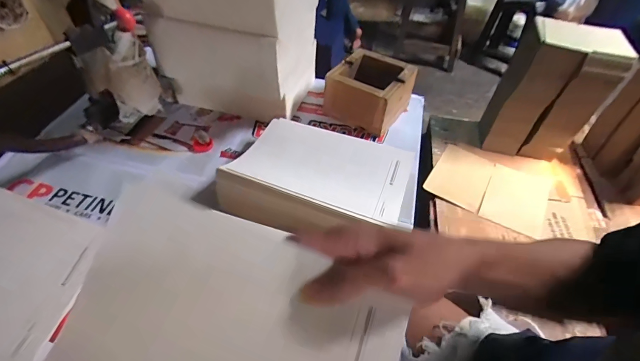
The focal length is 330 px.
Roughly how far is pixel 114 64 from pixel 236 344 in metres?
0.431

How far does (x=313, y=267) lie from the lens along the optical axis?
9.53 inches

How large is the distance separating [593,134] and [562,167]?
29.1 centimetres

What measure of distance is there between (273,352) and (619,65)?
54.94 inches

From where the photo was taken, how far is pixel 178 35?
49.9 centimetres

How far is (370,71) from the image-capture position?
0.634 m

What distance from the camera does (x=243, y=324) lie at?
0.237 metres

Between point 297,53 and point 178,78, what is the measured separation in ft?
0.760

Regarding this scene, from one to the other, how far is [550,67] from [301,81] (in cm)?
93.5

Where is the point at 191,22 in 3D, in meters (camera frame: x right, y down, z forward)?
(-0.181, -0.223, 0.470)

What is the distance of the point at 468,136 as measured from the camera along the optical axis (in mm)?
1626

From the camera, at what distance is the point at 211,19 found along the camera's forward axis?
0.451 metres

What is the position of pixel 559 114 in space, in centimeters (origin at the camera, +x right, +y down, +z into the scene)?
(86.8, -23.9, 120.3)

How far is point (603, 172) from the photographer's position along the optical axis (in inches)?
52.10

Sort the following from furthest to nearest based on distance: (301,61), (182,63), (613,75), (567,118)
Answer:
(567,118)
(613,75)
(301,61)
(182,63)

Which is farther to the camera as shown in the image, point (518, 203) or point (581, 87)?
point (518, 203)

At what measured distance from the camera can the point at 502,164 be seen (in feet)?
4.636

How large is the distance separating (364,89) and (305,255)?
36.0 centimetres

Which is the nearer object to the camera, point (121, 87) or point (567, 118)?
point (121, 87)

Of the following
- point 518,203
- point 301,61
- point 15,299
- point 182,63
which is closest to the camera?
point 15,299

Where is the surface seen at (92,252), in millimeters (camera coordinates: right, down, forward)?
(-258, 82, 377)

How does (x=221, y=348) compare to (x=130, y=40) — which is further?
(x=130, y=40)

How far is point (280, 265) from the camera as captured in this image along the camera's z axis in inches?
9.57
